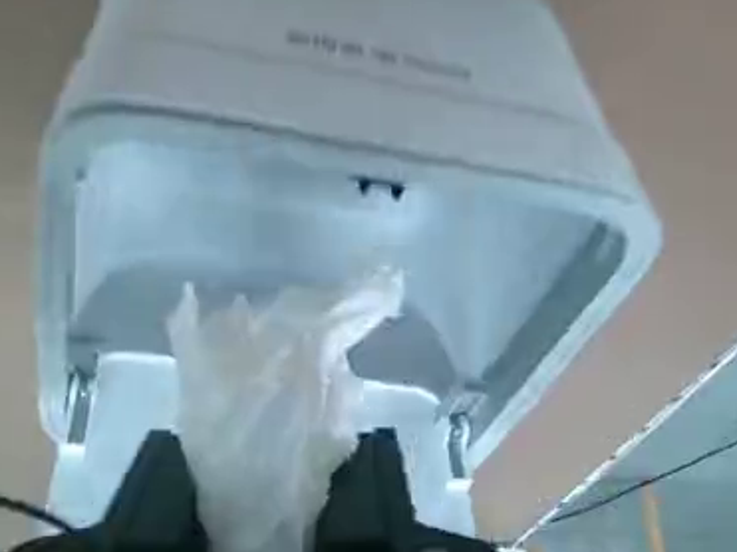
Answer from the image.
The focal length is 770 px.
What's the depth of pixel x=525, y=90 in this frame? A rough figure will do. Pixel x=525, y=90 has a depth from the camera of 20cm.
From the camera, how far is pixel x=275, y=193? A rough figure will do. The estimated depth of pixel x=275, y=193 from the camera is 29cm.
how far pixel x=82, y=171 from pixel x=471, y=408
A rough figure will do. The direct distance between pixel x=82, y=171 and pixel x=471, y=408 works out to 16cm.
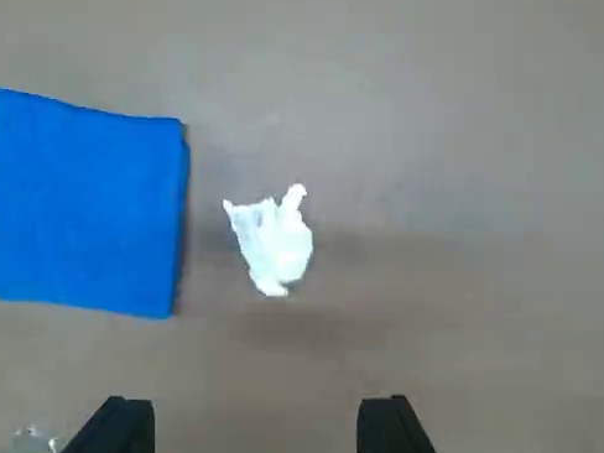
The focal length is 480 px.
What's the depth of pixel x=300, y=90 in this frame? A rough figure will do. Pixel x=300, y=90 has a depth from the camera of 46cm.
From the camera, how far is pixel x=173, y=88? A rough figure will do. The estimated depth of pixel x=173, y=88 from the camera is 45cm.
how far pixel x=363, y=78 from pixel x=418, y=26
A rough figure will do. The direct distance between pixel x=363, y=78 and pixel x=418, y=26 works out to 7cm.
